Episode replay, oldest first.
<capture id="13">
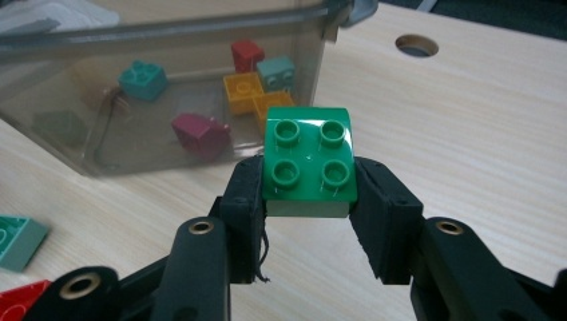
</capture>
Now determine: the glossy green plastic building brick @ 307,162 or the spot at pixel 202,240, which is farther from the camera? The glossy green plastic building brick @ 307,162.
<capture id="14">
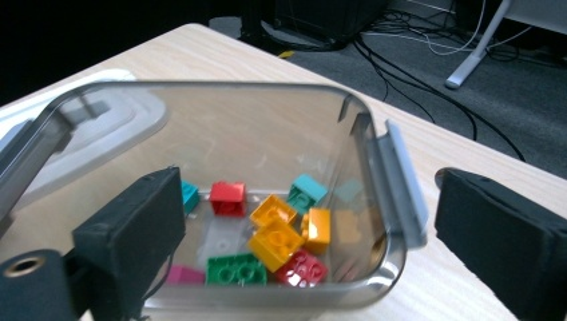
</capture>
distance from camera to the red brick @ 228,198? Its depth is about 27.3 cm.
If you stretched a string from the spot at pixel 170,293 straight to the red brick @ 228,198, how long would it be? It comes to 14.6 cm.
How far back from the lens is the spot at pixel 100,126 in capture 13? Close to 18.6 cm.
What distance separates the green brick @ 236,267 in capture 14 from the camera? Roughly 24.5 cm.
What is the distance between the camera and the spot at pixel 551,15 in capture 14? Approximately 140.8 cm.
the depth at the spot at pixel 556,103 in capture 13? It's 28.2 cm away.
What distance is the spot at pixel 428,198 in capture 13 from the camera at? I'd say 22.2 cm.
